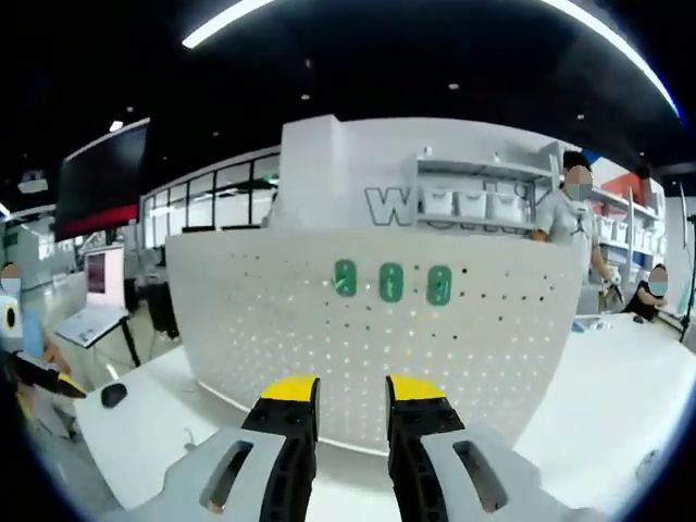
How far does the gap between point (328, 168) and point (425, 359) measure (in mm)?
2660

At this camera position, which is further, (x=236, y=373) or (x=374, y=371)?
(x=236, y=373)

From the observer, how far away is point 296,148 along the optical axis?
260.0cm

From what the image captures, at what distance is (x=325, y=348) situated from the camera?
0.955 ft

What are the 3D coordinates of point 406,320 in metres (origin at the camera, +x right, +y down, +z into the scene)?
(0.061, 0.058, 0.252)

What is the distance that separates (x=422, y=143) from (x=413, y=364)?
9.176ft

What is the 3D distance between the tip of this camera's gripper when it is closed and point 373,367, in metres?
0.164

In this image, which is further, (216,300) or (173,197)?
(173,197)

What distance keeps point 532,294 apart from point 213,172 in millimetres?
5222

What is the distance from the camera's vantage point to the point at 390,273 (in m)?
0.248

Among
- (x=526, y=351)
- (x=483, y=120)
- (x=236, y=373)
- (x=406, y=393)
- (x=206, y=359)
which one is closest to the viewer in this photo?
(x=406, y=393)

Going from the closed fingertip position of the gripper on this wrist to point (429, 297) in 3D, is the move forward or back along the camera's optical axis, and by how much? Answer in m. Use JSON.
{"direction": "forward", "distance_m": 0.112}

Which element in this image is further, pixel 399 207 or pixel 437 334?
pixel 399 207

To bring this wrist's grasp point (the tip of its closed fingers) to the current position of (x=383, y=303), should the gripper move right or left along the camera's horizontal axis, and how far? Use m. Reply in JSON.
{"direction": "right", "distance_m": 0.024}

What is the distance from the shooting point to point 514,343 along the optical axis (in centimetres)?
21.6

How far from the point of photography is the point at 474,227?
2.314 metres

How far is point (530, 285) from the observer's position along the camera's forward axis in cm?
20.2

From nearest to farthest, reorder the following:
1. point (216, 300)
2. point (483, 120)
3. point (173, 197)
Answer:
point (216, 300) → point (483, 120) → point (173, 197)

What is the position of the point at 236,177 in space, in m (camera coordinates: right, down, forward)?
(-2.189, -1.732, 3.727)

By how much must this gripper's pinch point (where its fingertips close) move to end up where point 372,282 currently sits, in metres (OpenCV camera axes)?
(0.011, -0.041, 0.128)

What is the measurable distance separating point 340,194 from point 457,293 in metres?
2.687

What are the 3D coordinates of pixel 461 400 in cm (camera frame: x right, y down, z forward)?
(14.7, 17.7, 24.8)

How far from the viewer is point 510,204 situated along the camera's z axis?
5.544ft

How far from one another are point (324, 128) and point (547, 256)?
291.5 cm

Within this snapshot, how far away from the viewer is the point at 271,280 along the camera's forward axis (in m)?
0.297

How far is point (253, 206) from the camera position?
12.161 feet

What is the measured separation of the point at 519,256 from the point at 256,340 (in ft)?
1.242
